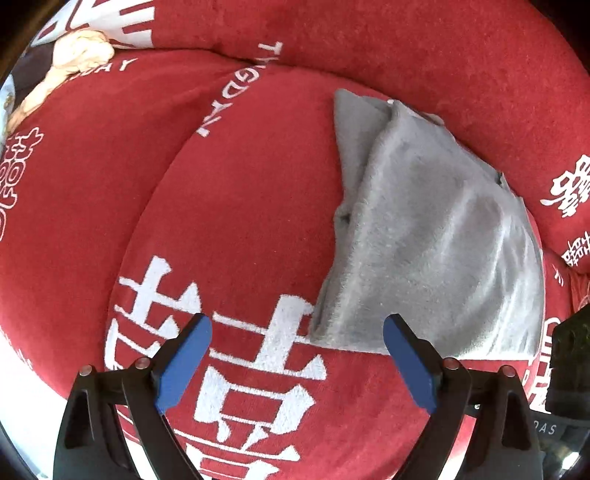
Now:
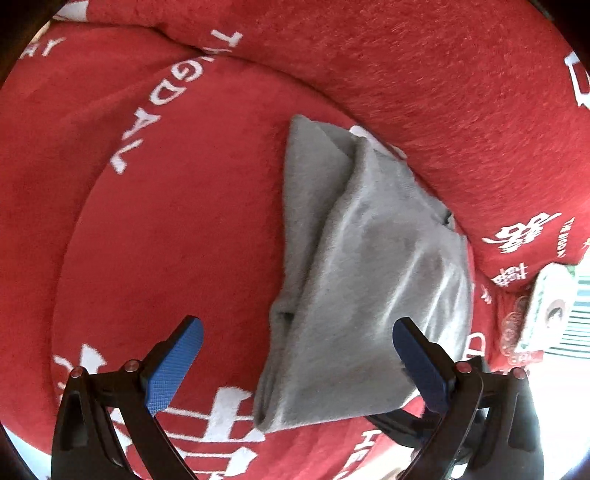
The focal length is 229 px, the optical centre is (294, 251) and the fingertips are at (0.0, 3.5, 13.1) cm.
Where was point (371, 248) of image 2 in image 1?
[420, 177]
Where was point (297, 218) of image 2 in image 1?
[348, 149]
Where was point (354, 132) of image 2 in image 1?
[389, 102]
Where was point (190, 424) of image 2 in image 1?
[243, 340]
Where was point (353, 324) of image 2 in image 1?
[414, 237]
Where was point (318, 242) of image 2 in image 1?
[367, 162]
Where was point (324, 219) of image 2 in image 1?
[369, 147]
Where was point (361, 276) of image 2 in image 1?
[415, 196]
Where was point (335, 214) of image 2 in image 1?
[379, 146]
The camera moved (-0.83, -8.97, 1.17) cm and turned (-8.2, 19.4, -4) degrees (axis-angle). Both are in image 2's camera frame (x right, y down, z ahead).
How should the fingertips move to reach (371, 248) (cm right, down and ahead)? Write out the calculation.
Match in image 1: (420, 177)
Lens distortion: significant, but it mostly cancels in the depth
Without the rotation = (420, 177) rotated by (8.2, -19.4, 4) degrees = (341, 156)
Parallax in y = 156 - 248 = -92 px
Pixels from centre = 156 - 251 = -95 px
Depth = (focal length * move down - pixels from centre * move ahead) / parallax = (229 * (-8.97) - (-95) * 1.17) / (-92) = (-2054.13 - (-111.15)) / (-92) = -1942.98 / (-92) = 21.1 cm
Right of the camera: about 7.3 cm
Down from the camera: about -0.3 cm
From the fingertips = (right, down, depth) - fingertips = (7.3, -0.3, 21.1) - (0.0, 3.5, 13.1) = (7.3, -3.8, 8.0) cm
Between the fingers? no
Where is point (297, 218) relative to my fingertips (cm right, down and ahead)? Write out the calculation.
Match in image 1: (348, 149)
Lens distortion: too large to triangulate
Depth: about 17.1 cm
Right of the camera = (x - centre x) * depth / focal length = (297 - 294) * 17.1 / 229 = 0.2 cm
Down from the camera = (y - centre y) * depth / focal length = (218 - 251) * 17.1 / 229 = -2.5 cm
From the fingertips = (right, down, depth) - fingertips = (0.2, -2.5, 17.1) - (0.0, 3.5, 13.1) = (0.2, -6.0, 4.0) cm
Between the fingers? no
